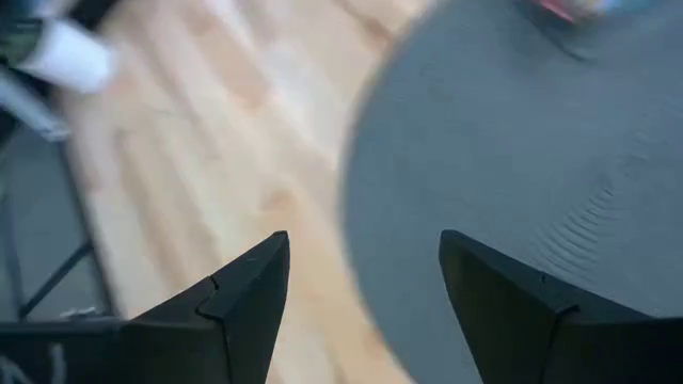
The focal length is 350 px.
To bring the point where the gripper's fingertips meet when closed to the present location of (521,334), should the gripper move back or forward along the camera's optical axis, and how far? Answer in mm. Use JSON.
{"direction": "back", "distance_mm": 42}

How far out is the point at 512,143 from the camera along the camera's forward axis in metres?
0.237

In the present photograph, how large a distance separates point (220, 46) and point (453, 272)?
0.379 meters

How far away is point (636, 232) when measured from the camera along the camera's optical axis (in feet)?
0.650

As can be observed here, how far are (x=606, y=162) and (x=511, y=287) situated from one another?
0.644 ft

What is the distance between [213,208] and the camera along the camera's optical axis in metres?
0.336

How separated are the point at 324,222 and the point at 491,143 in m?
0.138

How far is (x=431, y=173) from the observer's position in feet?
0.837

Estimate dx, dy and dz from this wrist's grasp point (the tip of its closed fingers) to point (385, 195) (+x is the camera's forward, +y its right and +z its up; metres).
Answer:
(0.157, 0.025, 0.014)

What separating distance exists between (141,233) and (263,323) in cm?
35.1

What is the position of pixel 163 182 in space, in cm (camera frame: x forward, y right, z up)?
(37.4, -19.0, 0.8)

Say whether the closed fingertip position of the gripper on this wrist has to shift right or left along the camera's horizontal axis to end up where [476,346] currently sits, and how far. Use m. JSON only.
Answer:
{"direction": "right", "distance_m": 0.023}

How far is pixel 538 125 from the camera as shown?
0.232 m

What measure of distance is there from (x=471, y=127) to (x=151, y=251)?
32.9 centimetres

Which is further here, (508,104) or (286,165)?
(286,165)

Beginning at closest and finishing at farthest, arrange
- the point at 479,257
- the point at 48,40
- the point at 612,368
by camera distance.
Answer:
the point at 612,368 < the point at 479,257 < the point at 48,40

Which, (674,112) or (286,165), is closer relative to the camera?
(674,112)

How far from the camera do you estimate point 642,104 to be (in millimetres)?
210

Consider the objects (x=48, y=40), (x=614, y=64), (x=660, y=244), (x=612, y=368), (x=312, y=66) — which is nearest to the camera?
(x=612, y=368)

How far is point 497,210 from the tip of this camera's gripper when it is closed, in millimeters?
155

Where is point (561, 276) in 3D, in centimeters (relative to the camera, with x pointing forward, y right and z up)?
(20.8, 13.4, -5.2)

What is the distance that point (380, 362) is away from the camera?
0.791ft

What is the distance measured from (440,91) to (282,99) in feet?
0.482

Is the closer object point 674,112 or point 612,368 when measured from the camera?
point 612,368

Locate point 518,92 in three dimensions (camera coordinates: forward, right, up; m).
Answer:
(0.242, 0.125, 0.069)

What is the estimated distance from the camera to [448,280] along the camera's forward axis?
0.099 metres

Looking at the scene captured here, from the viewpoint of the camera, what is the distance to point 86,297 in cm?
38.6
